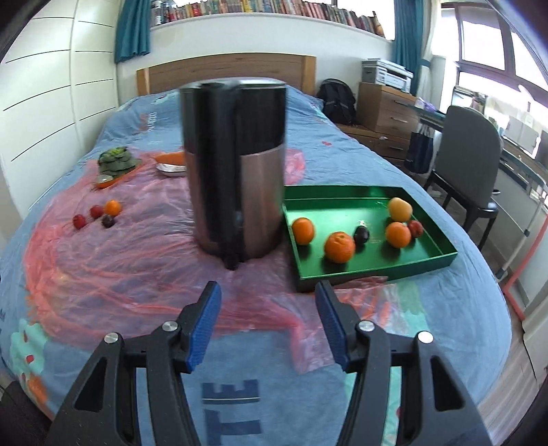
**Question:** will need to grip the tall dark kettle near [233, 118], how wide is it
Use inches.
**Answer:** 5 in.

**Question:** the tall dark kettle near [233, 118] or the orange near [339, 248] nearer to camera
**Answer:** The tall dark kettle.

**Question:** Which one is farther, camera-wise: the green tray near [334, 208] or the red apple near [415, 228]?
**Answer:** The green tray.

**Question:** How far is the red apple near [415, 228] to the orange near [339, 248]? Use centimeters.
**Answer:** 18 cm.

